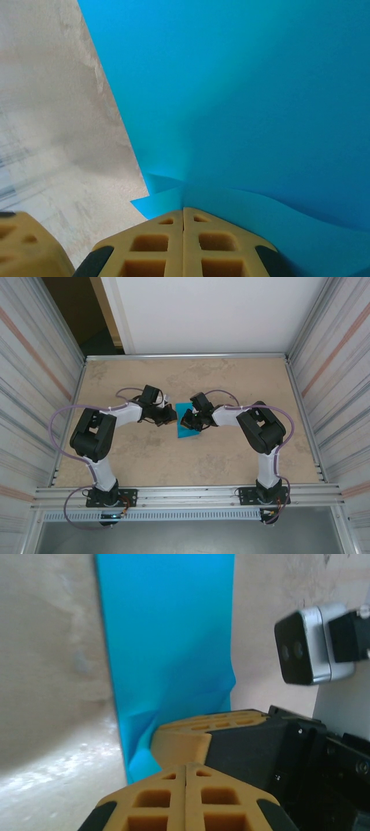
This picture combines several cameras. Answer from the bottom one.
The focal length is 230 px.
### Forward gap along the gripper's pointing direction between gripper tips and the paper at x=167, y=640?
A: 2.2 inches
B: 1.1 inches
A

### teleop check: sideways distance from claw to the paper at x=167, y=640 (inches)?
left by 0.4 inches

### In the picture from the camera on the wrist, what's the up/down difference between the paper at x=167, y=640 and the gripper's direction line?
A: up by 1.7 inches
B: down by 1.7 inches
A

